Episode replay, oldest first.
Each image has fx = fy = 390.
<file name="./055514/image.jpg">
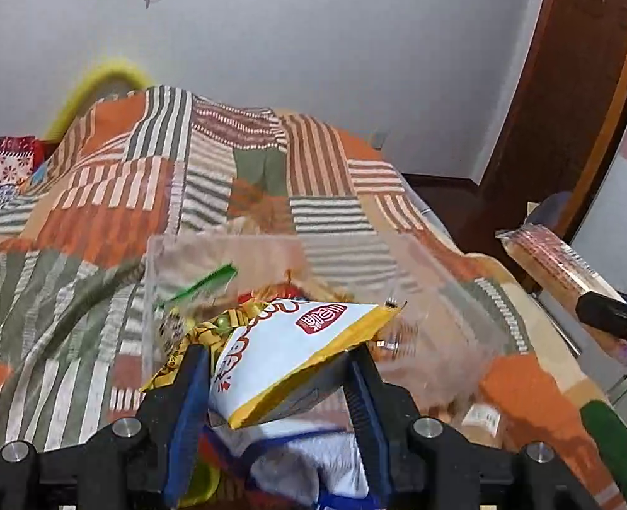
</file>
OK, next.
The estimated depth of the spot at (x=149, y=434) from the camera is 7 cm.
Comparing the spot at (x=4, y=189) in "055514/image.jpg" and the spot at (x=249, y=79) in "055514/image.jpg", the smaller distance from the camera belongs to the spot at (x=4, y=189) in "055514/image.jpg".
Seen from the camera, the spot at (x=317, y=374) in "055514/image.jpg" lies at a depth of 10 cm.
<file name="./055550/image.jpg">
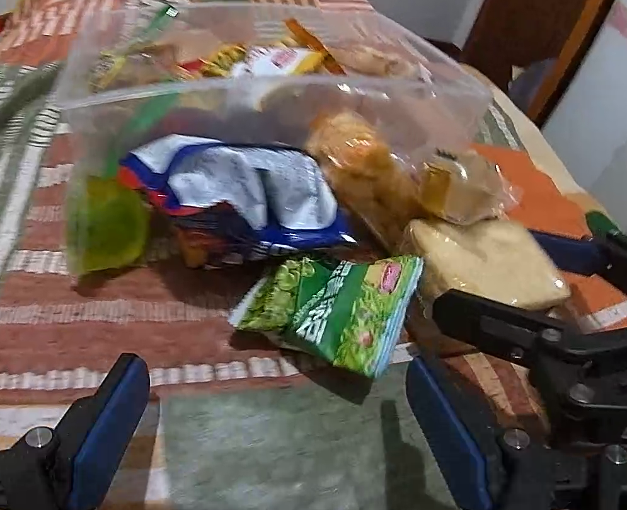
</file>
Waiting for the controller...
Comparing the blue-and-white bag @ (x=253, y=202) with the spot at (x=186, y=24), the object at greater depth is the spot at (x=186, y=24).
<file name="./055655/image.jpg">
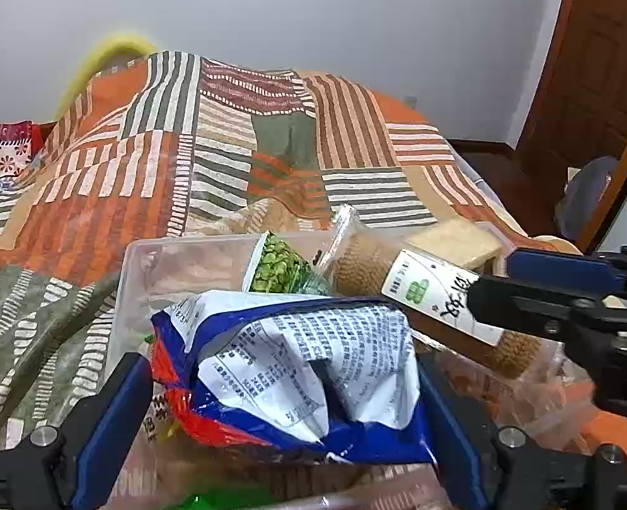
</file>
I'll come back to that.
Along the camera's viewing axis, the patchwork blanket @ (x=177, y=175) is 41 cm out.
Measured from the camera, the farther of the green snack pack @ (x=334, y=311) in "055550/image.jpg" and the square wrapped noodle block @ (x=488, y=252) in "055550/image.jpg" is the square wrapped noodle block.
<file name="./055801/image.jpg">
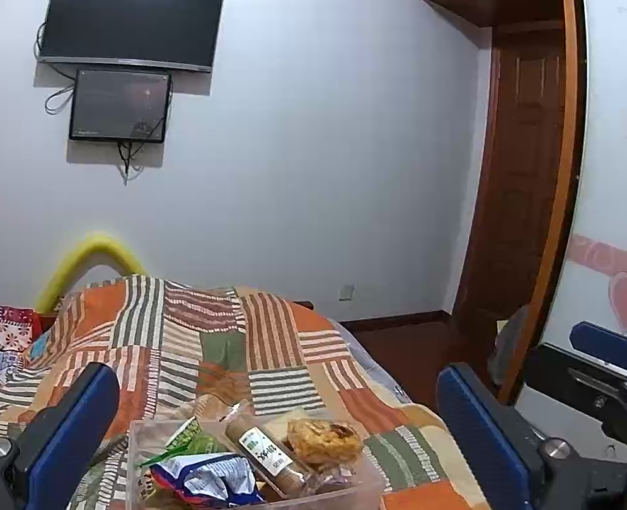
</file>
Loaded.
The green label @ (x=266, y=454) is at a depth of 36 cm.
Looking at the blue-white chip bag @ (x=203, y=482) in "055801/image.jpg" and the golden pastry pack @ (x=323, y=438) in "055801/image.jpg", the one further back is the golden pastry pack.
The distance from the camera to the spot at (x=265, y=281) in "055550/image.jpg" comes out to 16 cm.
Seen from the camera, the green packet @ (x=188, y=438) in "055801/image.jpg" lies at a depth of 39 cm.
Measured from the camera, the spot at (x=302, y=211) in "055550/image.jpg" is 16 cm away.
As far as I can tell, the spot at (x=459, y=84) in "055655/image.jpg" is 177 cm from the camera.
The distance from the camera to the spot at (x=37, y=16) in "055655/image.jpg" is 88 cm.
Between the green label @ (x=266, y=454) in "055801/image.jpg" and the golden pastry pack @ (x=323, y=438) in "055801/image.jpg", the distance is 6 cm.
